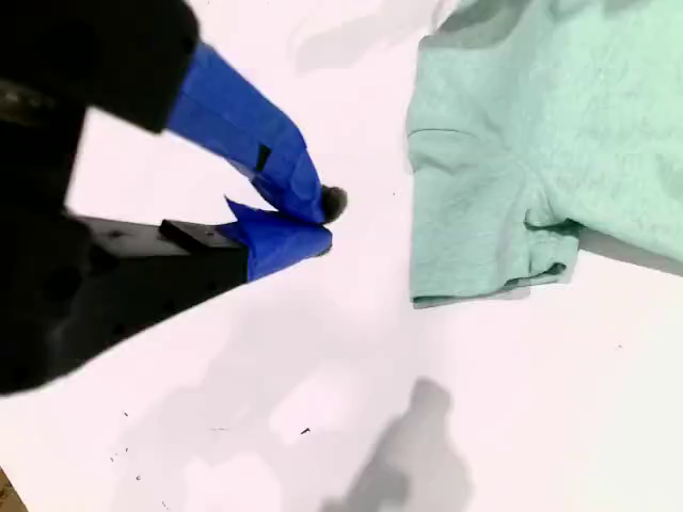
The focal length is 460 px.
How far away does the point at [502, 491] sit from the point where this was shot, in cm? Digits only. 15.2
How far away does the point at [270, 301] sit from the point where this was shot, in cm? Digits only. 23.6
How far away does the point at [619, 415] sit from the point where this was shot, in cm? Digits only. 14.3
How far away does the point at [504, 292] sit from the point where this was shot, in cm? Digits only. 17.1
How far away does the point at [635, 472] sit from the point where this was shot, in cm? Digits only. 13.6
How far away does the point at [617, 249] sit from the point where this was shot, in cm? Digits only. 15.7
